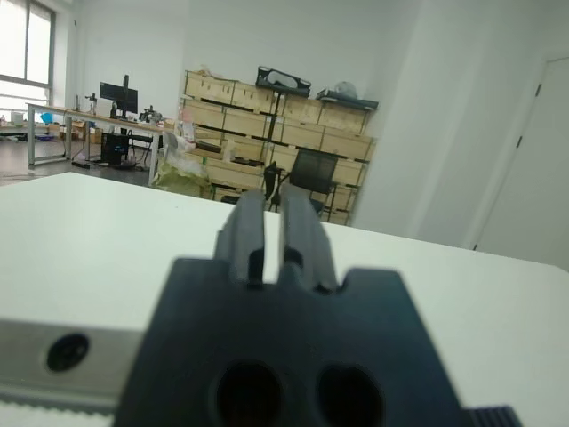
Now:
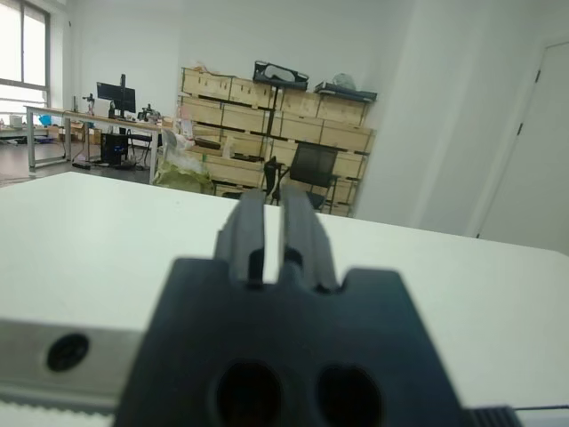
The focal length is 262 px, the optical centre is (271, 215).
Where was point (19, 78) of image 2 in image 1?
[22, 75]
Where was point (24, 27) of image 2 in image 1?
[29, 24]
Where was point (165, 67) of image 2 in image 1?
[169, 69]
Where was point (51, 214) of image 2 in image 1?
[49, 215]
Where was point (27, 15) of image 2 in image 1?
[32, 13]
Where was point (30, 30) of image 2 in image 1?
[35, 28]
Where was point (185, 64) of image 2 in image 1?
[189, 67]
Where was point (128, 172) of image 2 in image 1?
[127, 172]
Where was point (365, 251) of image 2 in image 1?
[364, 260]
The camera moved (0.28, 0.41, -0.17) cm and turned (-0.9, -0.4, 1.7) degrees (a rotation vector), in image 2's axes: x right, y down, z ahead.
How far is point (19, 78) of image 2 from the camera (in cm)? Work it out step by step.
Same point in image 1: (22, 75)
Lens distortion: too large to triangulate
Depth: about 375.3 cm
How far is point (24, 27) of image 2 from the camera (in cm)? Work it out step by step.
Same point in image 1: (29, 24)
Lens distortion: too large to triangulate
Depth: about 364.4 cm
